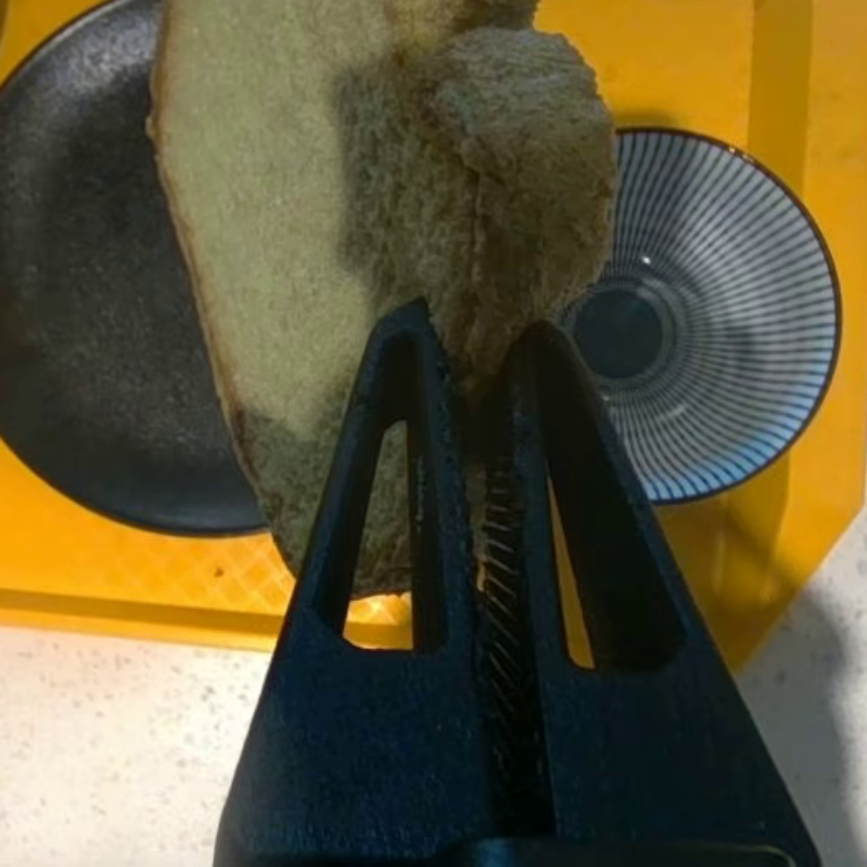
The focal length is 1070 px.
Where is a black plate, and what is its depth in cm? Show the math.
Position in the image: (73, 326)
Edges: (34, 52), (124, 522)
Apparent size = sqrt((124 - 34)**2 + (522 - 52)**2) = 479 px
Physical size ~ 17.5 cm
Distance from the camera = focal length * physical size / apparent size = 1070 * 17.5 / 479 = 39.1 cm
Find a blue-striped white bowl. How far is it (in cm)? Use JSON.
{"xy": [707, 318], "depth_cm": 36.9}
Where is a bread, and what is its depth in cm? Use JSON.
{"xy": [383, 133], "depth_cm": 13.1}
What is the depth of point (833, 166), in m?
0.359
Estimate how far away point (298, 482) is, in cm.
16.4
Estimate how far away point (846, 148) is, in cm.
36.0
